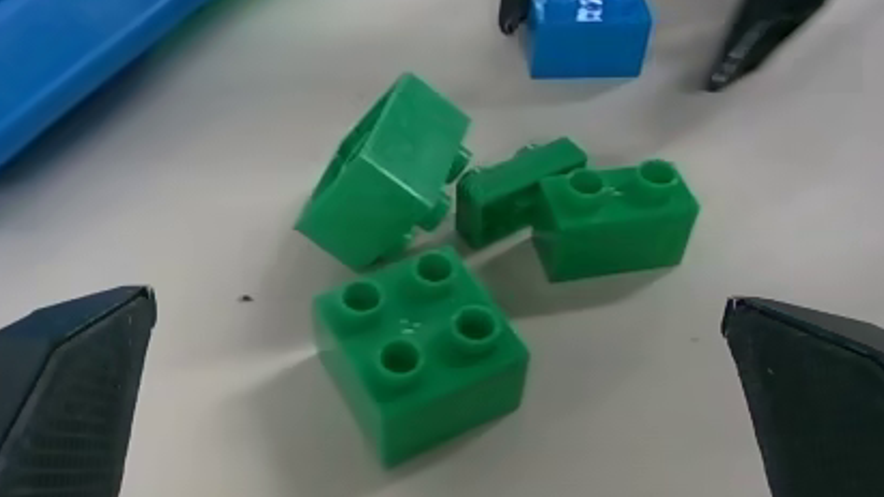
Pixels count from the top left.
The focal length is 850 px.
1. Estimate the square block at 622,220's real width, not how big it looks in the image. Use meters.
~0.022m
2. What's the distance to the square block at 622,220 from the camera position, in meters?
~0.181m
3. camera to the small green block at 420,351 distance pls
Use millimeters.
~153mm
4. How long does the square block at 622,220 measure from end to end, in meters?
~0.035m
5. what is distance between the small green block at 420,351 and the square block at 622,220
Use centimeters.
~5.8cm
